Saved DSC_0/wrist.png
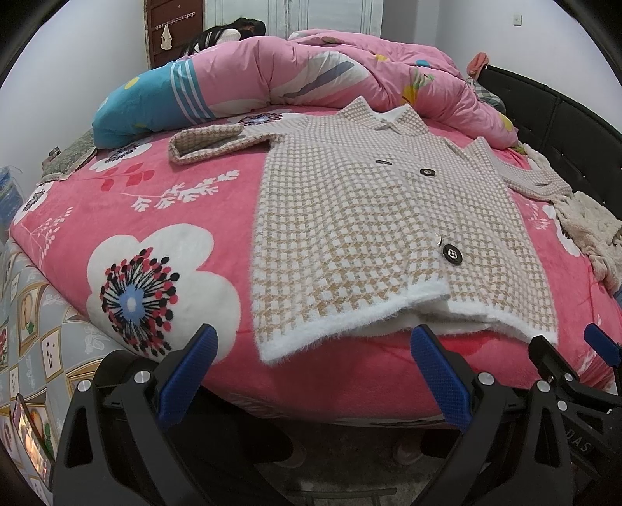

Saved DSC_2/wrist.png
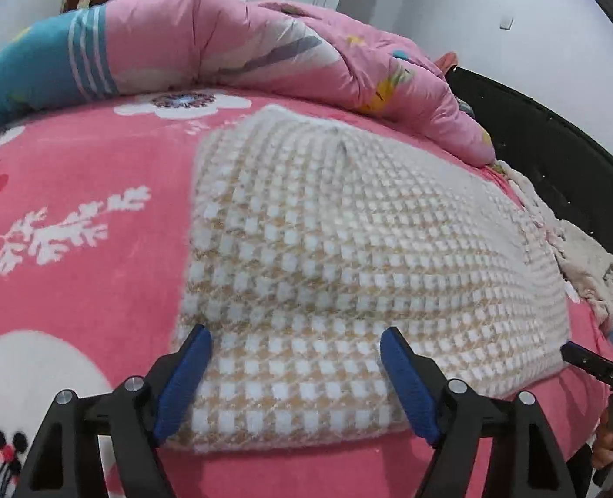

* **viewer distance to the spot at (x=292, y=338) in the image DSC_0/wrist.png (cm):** 16.6
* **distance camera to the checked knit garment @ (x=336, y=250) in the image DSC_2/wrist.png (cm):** 13.7
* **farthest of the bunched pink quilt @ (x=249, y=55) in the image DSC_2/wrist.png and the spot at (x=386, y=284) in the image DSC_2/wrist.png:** bunched pink quilt @ (x=249, y=55) in the image DSC_2/wrist.png
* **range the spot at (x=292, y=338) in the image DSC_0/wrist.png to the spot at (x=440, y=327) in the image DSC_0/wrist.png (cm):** 13.3
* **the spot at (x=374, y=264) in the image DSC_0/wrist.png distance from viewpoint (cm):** 20.7
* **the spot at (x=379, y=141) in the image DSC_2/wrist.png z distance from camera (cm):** 24.8
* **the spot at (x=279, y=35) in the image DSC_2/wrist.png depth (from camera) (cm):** 44.2
